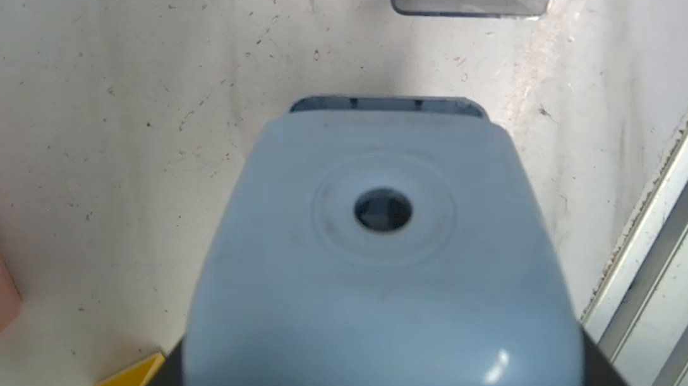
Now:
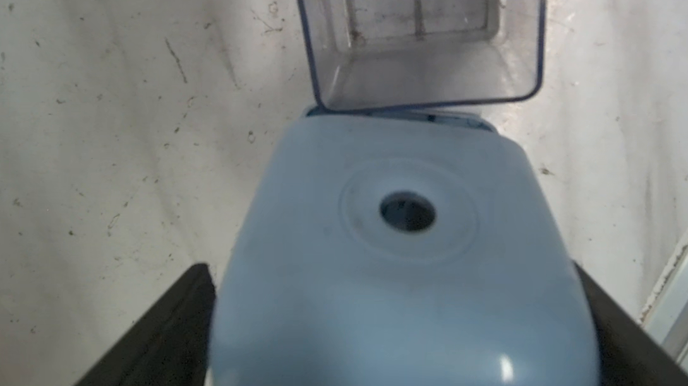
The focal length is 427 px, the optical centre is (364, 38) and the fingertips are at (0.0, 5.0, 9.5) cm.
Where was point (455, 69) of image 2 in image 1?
[481, 17]
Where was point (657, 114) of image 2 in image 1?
[632, 73]
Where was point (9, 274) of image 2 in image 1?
[84, 158]
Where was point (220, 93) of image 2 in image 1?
[299, 15]
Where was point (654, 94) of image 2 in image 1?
[629, 56]
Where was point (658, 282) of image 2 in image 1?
[627, 225]
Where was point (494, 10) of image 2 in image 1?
out of view
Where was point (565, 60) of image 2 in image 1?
[565, 20]
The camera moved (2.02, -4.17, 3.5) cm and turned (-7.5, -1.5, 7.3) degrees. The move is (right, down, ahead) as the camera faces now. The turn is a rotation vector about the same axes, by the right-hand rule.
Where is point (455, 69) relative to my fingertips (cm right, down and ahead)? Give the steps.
Match in image 1: (481, 17)
Lens distortion: small
Corrected for the turn = (481, 17) rotated by (7.5, 1.5, -7.3) degrees = (488, -56)
Shift in y = -56 - 69 = -125 px
Pixels from centre = -56 - 38 = -94 px
Depth = (focal length * move down - pixels from centre * move ahead) / shift = (427 * (-4.17) - (-94) * 3.5) / (-125) = (-1780.59 - (-329)) / (-125) = -1451.59 / (-125) = 11.6 cm
Right of the camera = (x - centre x) * depth / focal length = (455 - 364) * 11.6 / 427 = 2.5 cm
Down from the camera = (y - centre y) * depth / focal length = (69 - 38) * 11.6 / 427 = 0.8 cm
Offset = (right, down, depth) - fingertips = (2.5, 0.8, 11.6) - (0.0, 5.0, 9.5) = (2.5, -4.2, 2.1) cm
Between the fingers? no
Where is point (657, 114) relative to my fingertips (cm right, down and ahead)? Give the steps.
Match in image 1: (632, 73)
Lens distortion: small
Corrected for the turn = (632, 73) rotated by (7.5, 1.5, -7.3) degrees = (647, -18)
Shift in y = -18 - 114 = -132 px
Pixels from centre = -18 - 38 = -56 px
Depth = (focal length * move down - pixels from centre * move ahead) / shift = (427 * (-4.17) - (-56) * 3.5) / (-132) = (-1780.59 - (-196)) / (-132) = -1584.59 / (-132) = 12.0 cm
Right of the camera = (x - centre x) * depth / focal length = (657 - 364) * 12.0 / 427 = 8.2 cm
Down from the camera = (y - centre y) * depth / focal length = (114 - 38) * 12.0 / 427 = 2.1 cm
Offset = (right, down, depth) - fingertips = (8.2, 2.1, 12.0) - (0.0, 5.0, 9.5) = (8.2, -2.9, 2.5) cm
Between the fingers? no
